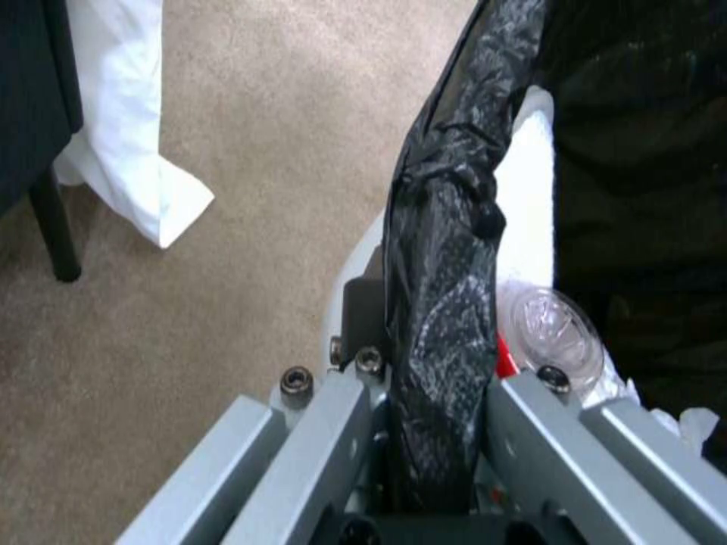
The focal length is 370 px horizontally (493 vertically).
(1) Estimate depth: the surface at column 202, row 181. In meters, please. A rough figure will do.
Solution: 0.58 m
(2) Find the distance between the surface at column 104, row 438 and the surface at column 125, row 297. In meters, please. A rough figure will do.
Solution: 0.13 m
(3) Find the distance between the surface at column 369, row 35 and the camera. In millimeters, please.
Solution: 931 mm
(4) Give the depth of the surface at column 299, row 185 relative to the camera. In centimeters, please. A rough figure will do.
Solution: 66 cm
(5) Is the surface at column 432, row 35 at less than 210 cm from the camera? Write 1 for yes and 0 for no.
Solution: 1
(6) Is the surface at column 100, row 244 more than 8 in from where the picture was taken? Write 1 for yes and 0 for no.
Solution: 1
